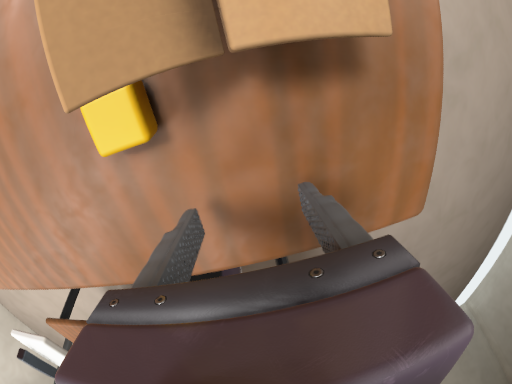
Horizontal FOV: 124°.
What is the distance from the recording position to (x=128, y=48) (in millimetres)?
80

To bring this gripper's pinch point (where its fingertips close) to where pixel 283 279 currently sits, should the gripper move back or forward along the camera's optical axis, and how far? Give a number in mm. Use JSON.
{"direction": "back", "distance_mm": 119}

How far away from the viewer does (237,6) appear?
0.272ft

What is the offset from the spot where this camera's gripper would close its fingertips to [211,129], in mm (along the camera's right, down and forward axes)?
(-32, -66, 5)

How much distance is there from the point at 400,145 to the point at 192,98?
21.3 cm

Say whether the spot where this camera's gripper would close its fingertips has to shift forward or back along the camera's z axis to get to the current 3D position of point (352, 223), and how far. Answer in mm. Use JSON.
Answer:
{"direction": "back", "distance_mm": 80}

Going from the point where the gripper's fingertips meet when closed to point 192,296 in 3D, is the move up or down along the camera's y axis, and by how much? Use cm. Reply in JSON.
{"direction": "down", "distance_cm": 1.9}

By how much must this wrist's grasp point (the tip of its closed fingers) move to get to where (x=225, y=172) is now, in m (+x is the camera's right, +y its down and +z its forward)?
(-0.023, -0.032, 0.028)

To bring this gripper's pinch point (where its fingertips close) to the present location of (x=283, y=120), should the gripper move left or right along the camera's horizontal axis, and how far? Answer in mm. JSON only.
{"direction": "right", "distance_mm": 28}

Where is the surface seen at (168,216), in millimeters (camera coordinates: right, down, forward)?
(-90, 25, 232)

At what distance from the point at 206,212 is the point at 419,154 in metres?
0.250

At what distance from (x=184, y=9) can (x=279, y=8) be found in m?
0.048

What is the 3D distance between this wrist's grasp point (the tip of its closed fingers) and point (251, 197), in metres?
0.047

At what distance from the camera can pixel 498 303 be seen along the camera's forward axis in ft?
8.299

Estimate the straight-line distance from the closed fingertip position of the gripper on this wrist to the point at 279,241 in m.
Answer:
0.101

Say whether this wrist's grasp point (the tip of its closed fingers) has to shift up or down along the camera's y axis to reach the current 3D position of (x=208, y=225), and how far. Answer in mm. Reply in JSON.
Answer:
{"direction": "down", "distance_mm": 21}

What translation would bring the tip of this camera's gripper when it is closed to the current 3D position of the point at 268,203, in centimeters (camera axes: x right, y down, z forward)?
(1.8, -0.2, 5.3)

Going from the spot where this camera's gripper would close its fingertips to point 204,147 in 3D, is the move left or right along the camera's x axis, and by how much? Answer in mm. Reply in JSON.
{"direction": "left", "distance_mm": 39}

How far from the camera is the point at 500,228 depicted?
205.1cm

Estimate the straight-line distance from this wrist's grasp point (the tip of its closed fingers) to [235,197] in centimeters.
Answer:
4.8
